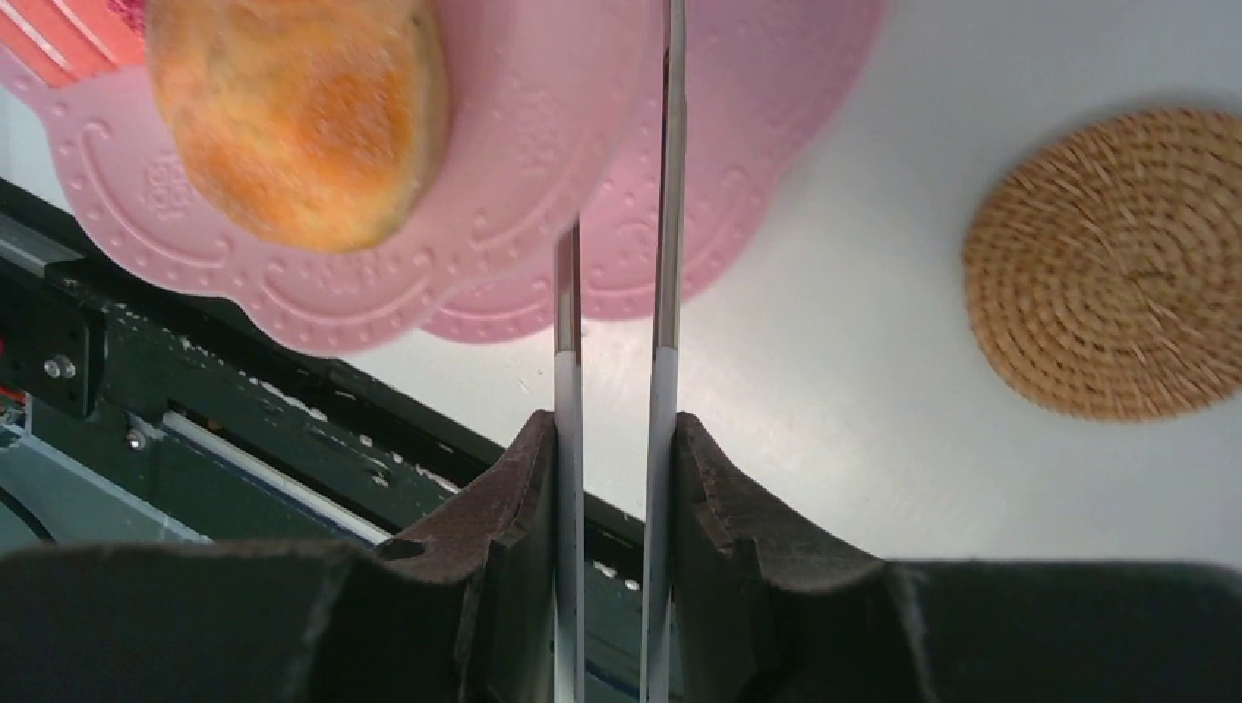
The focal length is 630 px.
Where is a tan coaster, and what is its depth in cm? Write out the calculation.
Location: (1102, 255)
Edges: (1102, 123), (1102, 418)
Size in the image = 418 - 123 = 295 px
Actual size ≈ 9.6 cm
Depth = focal length × actual size / size in the image = 630 × 9.6 / 295 = 20.5 cm
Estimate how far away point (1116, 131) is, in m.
0.190
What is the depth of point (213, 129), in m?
0.118
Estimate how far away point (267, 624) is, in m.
0.032
